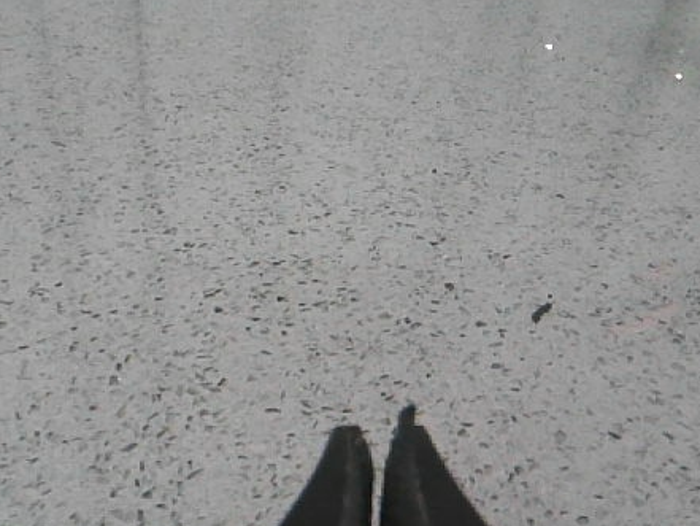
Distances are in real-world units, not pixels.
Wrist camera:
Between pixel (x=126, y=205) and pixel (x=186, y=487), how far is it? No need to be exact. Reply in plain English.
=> Somewhere around 12 cm.
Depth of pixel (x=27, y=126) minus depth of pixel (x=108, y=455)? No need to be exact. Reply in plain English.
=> Pixel (x=27, y=126) is 13 cm farther back.
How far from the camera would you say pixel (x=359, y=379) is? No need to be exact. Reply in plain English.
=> I'd say 19 cm.
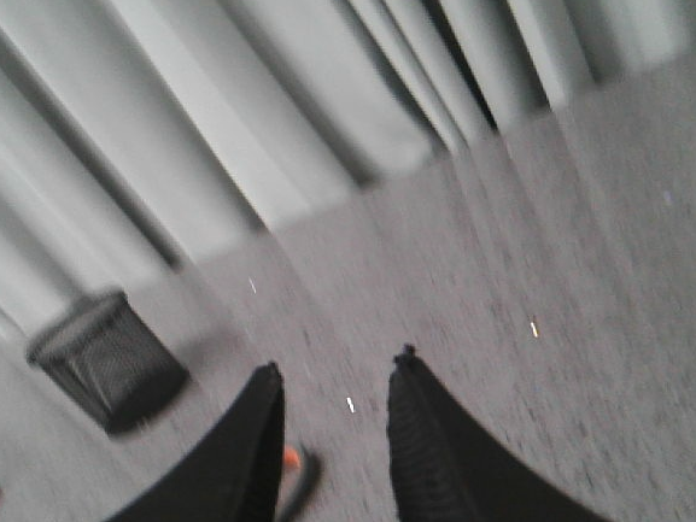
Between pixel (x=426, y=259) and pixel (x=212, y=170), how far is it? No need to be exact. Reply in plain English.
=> Somewhere around 35 cm.
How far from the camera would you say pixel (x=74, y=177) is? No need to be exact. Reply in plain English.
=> I'd say 72 cm.
